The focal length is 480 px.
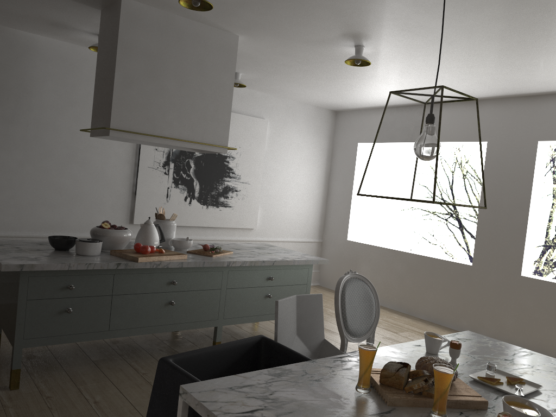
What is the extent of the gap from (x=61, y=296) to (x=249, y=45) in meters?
2.34

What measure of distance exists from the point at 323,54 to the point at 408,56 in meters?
0.66

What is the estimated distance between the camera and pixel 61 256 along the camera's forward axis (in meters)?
2.88

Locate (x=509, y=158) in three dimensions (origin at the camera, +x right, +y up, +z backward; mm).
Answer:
(2231, 480, -4650)

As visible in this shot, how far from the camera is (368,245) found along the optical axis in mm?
5961

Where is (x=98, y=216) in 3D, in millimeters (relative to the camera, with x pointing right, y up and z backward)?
(-1750, -82, -4696)

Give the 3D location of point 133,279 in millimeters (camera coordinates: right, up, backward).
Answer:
(-908, -448, -3023)

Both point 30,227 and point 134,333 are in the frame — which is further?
point 30,227

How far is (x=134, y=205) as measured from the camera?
16.0ft

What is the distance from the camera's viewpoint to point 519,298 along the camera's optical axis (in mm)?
4497

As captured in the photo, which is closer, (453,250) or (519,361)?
(519,361)

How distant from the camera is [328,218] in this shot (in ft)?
21.4

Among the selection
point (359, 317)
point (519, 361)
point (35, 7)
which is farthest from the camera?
point (35, 7)

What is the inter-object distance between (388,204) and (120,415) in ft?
14.8

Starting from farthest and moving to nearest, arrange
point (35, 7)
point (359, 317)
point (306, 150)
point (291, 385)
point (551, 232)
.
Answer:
1. point (306, 150)
2. point (551, 232)
3. point (35, 7)
4. point (359, 317)
5. point (291, 385)

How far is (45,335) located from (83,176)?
217cm

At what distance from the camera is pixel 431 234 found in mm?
5733

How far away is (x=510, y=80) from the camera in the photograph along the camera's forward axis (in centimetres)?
408

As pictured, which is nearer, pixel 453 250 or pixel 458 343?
pixel 458 343

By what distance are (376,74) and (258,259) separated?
2050 millimetres

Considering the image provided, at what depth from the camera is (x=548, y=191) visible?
4.74 metres

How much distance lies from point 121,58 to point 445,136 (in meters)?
3.52

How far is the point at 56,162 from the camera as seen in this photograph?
4.41 meters
